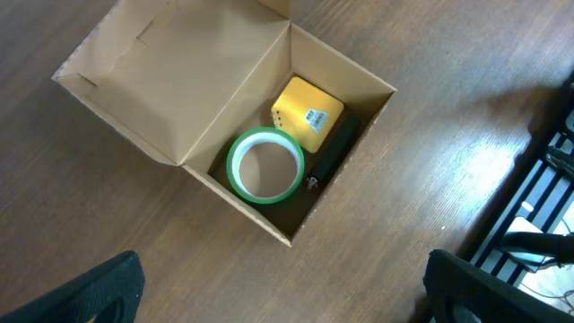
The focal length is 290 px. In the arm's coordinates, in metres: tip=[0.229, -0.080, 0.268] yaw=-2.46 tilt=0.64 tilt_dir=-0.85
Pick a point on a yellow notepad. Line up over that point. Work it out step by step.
Yellow notepad: at (306, 110)
Where the gripper would land: (293, 229)
Offset right in the picture: about 0.016 m
Offset up in the picture: about 0.150 m
Picture right, in the arm's axes = (cos(yaw), sin(yaw)) = (cos(-2.46), sin(-2.46)) = (-0.777, -0.630)
Picture up, in the arm's axes = (-sin(yaw), cos(yaw)) = (0.630, -0.777)
Move = offset right * picture right + offset up * picture up = 0.016 * (-0.777, -0.630) + 0.150 * (0.630, -0.777) = (0.082, -0.127) m
New position = tip + move = (0.229, -0.080) + (0.082, -0.127) = (0.311, -0.207) m
Length of the move = sqrt(0.082^2 + (-0.127)^2) = 0.151 m
Lined up already (within 0.02 m)? 0.151 >= 0.02, so no
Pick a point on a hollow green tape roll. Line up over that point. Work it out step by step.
Hollow green tape roll: at (257, 135)
Where the gripper would land: (293, 229)
Offset right in the picture: about -0.043 m
Offset up in the picture: about 0.109 m
Picture right, in the arm's axes = (cos(yaw), sin(yaw)) = (cos(-2.46), sin(-2.46)) = (-0.777, -0.630)
Picture up, in the arm's axes = (-sin(yaw), cos(yaw)) = (0.630, -0.777)
Move = offset right * picture right + offset up * picture up = -0.043 * (-0.777, -0.630) + 0.109 * (0.630, -0.777) = (0.102, -0.058) m
New position = tip + move = (0.229, -0.080) + (0.102, -0.058) = (0.331, -0.138) m
Length of the move = sqrt(0.102^2 + (-0.058)^2) = 0.117 m
Lined up already (within 0.02 m)? 0.117 >= 0.02, so no
